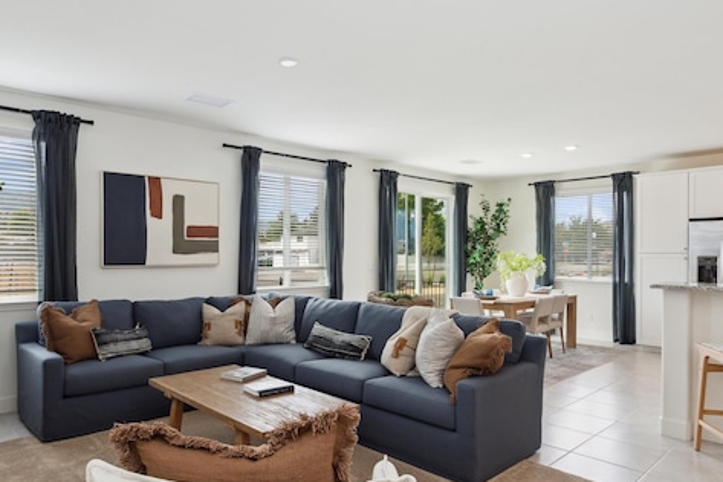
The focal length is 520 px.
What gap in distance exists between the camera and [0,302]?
4.03 meters

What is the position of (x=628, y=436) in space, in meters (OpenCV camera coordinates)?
(1.89, 1.39, 3.67)

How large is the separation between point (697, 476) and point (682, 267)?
14.7ft

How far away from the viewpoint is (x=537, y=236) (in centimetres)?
841

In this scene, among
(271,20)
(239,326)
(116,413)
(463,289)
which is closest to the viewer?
(271,20)

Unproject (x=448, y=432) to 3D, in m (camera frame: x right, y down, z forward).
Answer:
(0.50, 1.10, 2.95)

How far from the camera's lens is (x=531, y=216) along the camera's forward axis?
866 cm

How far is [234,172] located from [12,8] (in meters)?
2.91

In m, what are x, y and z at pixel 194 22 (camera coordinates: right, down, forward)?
(-0.95, -1.24, 2.96)

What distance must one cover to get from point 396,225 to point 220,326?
11.6 feet

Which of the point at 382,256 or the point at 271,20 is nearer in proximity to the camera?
the point at 271,20

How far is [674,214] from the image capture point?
684 centimetres

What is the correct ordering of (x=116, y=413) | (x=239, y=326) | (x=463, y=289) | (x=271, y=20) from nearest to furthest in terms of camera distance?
(x=271, y=20) → (x=116, y=413) → (x=239, y=326) → (x=463, y=289)

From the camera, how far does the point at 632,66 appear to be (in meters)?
3.70

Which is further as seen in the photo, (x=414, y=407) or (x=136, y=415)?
(x=136, y=415)

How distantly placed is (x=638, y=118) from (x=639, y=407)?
2.69m

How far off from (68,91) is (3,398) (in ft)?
8.31

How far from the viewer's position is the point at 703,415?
3429mm

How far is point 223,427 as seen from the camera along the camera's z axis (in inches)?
148

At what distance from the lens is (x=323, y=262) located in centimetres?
652

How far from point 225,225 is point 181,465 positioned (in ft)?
15.2

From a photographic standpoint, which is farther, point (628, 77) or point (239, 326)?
point (239, 326)

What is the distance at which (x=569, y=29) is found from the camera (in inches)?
122
